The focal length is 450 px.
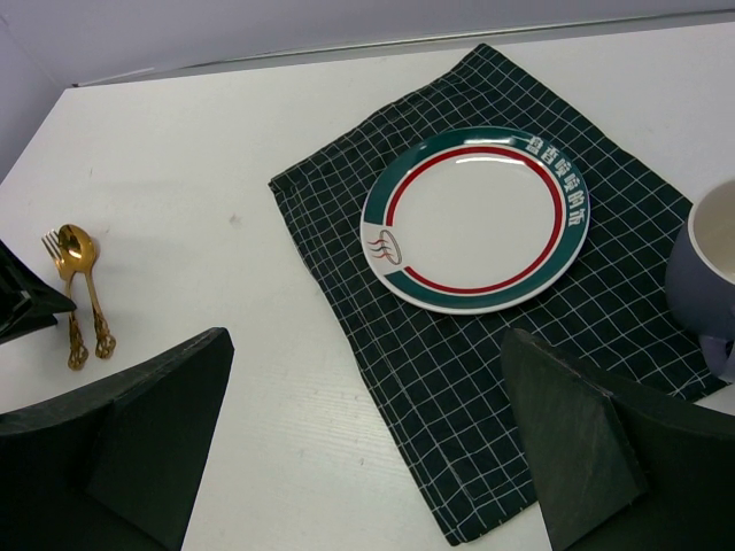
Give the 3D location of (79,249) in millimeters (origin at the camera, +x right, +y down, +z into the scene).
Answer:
(-347, -29, 547)

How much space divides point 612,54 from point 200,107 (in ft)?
1.719

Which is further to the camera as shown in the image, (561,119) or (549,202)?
(561,119)

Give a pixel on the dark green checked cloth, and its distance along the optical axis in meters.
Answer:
[459, 390], 0.351 meters

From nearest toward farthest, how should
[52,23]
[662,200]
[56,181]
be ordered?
[662,200] → [56,181] → [52,23]

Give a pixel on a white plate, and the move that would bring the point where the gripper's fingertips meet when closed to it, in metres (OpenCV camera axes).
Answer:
(477, 218), offset (0.104, -0.071, 0.265)

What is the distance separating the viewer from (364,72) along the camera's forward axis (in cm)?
57.0

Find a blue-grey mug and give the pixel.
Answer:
(706, 276)

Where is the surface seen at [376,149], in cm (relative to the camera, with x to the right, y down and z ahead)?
(1.4, -13.6, 49.7)

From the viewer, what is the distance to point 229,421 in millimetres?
401

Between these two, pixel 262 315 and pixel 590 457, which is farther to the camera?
pixel 262 315

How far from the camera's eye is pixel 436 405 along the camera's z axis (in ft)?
1.150

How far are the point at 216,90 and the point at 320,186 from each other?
28.4 centimetres

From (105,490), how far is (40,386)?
0.518 m

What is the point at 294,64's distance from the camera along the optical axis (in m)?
0.640

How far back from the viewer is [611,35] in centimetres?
47.9

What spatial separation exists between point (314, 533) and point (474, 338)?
193 millimetres

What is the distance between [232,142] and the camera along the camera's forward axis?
1.915ft

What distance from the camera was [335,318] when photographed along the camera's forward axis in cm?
41.8

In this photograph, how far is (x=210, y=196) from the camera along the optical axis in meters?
0.548
